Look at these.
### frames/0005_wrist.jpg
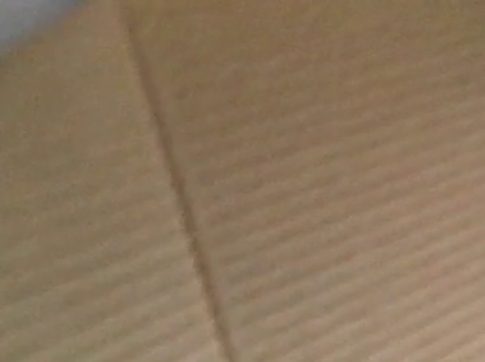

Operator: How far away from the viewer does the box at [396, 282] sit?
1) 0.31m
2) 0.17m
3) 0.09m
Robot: 2
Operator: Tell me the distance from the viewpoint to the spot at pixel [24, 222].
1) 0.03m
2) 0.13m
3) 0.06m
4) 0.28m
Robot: 2
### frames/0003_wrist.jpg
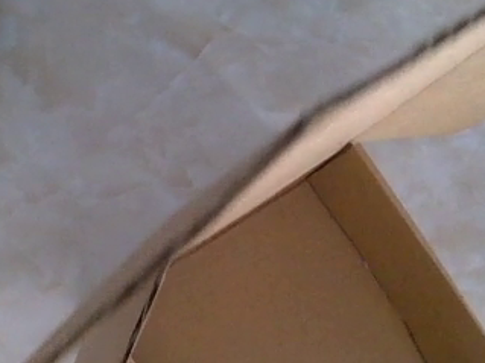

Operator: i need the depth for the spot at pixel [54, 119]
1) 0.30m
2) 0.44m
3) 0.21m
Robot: 1
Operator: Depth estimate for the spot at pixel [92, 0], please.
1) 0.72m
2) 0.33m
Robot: 2
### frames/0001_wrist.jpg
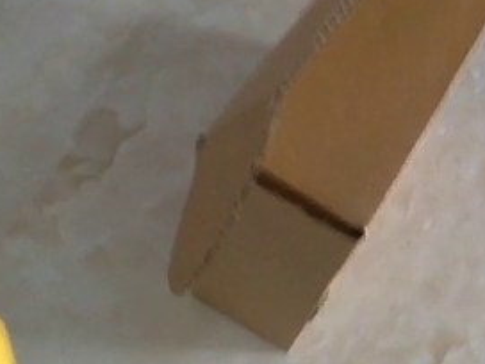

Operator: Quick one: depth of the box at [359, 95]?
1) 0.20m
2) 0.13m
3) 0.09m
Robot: 1
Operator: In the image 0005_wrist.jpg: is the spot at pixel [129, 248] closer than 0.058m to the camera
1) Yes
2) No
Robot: 2
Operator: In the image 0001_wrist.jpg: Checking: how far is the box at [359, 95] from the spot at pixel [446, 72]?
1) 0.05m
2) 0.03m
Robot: 2
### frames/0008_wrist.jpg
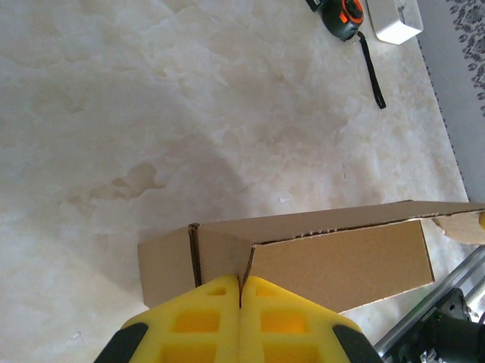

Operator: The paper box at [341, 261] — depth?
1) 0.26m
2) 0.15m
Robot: 2
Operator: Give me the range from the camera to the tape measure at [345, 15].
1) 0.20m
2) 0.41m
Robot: 2
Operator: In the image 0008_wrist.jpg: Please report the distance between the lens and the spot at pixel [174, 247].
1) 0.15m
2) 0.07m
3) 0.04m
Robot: 1
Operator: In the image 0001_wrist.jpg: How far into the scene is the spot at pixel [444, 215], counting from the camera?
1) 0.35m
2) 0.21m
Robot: 1
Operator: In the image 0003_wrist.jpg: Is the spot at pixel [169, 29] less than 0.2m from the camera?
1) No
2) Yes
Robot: 1
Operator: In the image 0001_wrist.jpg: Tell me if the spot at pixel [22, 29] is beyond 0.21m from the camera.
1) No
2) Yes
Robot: 2
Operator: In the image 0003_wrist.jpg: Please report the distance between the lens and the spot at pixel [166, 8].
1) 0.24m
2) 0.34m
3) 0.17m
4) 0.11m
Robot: 2
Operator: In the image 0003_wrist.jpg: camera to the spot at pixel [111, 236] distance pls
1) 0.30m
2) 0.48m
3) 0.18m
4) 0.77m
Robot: 1
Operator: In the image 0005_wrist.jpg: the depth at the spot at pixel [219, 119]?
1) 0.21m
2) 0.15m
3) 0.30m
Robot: 2
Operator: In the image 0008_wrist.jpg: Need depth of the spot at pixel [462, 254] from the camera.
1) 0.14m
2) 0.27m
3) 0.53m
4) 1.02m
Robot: 3
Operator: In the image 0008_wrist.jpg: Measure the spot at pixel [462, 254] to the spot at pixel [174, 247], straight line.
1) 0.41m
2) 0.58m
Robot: 2
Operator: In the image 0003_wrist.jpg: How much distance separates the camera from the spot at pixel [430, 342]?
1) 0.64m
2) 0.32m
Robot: 2
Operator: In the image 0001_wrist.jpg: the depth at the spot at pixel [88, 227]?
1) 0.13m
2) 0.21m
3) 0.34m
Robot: 3
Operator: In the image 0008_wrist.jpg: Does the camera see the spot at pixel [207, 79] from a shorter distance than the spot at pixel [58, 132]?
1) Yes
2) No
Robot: 2
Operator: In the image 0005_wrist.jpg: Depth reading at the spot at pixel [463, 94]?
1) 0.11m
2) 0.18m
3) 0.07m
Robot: 2
